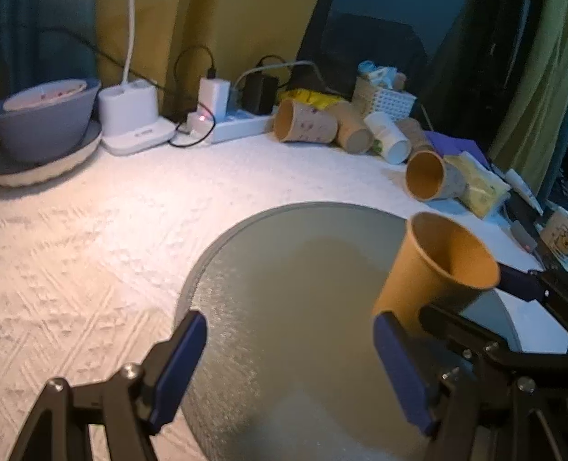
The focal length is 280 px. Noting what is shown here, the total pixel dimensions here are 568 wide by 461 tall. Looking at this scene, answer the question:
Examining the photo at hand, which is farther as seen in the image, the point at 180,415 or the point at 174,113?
the point at 174,113

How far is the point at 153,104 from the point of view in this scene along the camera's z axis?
35.0 cm

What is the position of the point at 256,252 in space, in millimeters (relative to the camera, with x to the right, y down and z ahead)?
(-22, 17, 227)

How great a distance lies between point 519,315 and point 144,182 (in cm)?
44.8

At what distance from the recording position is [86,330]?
139mm

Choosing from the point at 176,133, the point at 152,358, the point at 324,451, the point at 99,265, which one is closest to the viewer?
the point at 152,358

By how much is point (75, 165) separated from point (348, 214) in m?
0.321

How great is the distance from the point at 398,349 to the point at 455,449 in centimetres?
4.7

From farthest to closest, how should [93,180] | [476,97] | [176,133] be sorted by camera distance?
[476,97] > [176,133] > [93,180]

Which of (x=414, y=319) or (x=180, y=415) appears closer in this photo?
(x=180, y=415)

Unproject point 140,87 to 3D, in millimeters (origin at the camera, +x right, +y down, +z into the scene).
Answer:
(-200, -203, 320)

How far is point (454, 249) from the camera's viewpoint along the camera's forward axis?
177mm

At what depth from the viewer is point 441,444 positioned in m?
0.044

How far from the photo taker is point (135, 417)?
0.177 feet

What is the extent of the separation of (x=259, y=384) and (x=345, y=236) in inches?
6.51

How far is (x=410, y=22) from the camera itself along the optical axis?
62.3 cm

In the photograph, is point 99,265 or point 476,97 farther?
point 476,97

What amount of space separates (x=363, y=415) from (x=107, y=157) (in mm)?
378

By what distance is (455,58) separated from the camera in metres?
0.852

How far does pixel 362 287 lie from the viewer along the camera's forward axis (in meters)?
0.218

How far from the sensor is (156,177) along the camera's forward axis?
0.939ft

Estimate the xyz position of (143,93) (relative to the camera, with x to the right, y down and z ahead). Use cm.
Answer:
(-19.4, -19.2, 32.3)

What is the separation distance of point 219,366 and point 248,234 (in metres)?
0.122
